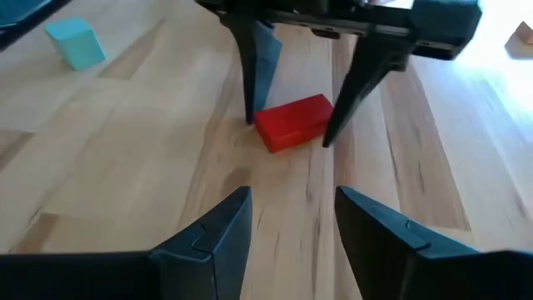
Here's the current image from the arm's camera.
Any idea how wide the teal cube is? Approximately 3.3 cm
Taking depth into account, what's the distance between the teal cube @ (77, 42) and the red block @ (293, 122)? Approximately 19.9 cm
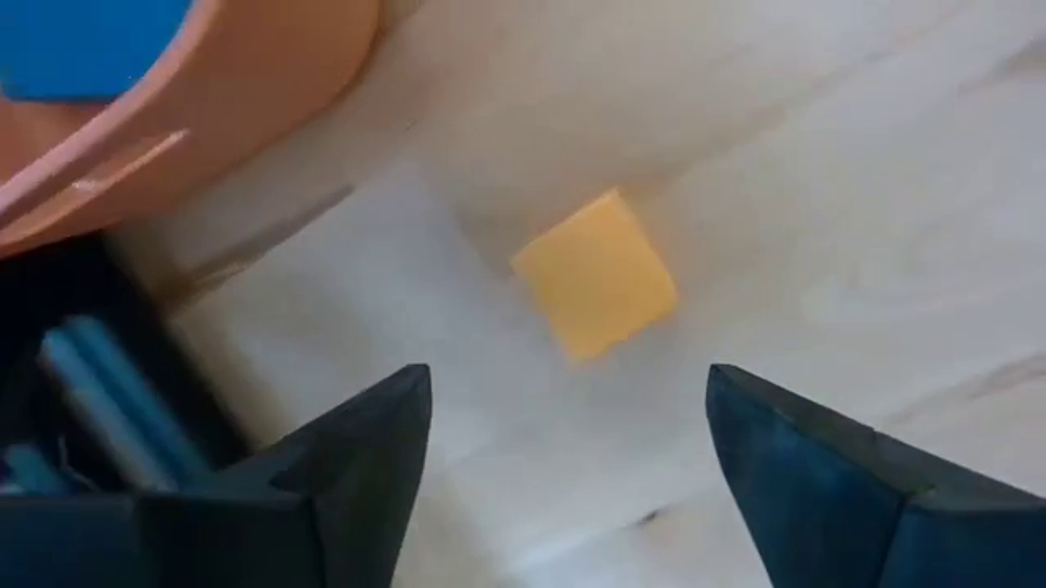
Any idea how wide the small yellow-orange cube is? Approximately 3.0 cm
